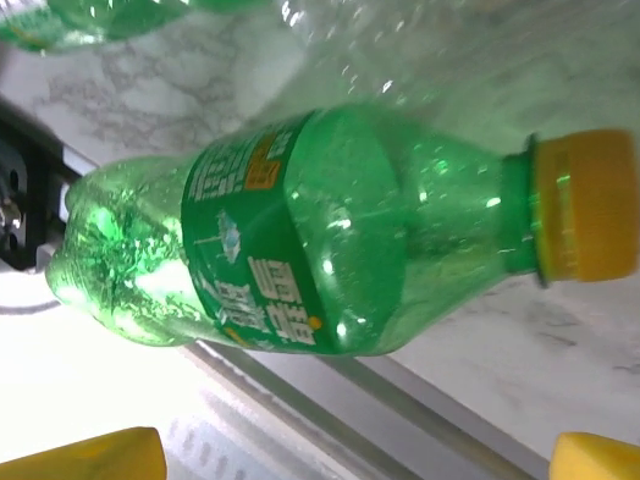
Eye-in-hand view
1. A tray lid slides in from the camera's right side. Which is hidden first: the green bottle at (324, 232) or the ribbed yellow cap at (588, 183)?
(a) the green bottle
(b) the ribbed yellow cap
(b)
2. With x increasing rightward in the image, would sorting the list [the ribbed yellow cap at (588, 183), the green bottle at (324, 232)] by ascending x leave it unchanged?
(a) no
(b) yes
(a)
